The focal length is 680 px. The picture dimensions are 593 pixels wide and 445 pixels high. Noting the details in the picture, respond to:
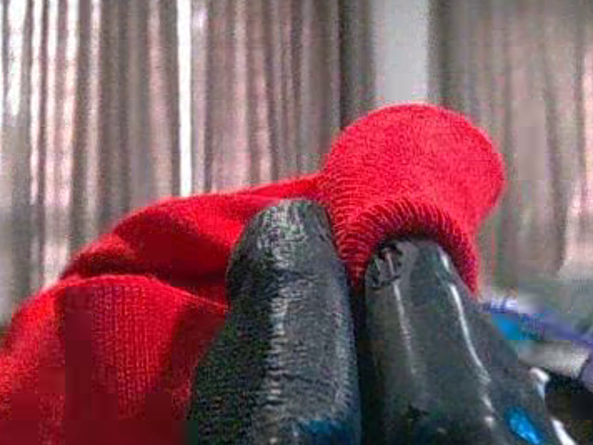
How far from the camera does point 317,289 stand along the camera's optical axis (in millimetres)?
70

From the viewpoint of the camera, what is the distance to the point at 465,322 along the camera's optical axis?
2.64 inches

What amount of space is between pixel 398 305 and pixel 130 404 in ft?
0.19

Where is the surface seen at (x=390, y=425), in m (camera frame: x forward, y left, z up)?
(0.061, -0.008, -0.018)

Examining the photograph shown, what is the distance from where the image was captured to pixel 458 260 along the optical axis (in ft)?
0.26

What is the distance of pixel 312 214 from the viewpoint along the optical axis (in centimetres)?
8.2

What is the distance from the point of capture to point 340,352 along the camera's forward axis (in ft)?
0.21

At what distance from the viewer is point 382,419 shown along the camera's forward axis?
2.44 inches

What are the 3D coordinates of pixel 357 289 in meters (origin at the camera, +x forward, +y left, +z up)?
(0.077, -0.007, -0.008)

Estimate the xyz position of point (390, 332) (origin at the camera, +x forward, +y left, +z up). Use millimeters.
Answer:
(67, -9, -11)

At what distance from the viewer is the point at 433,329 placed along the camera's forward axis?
66 mm

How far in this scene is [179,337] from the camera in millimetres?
110

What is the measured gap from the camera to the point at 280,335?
0.210 ft

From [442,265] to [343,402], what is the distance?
2.1cm
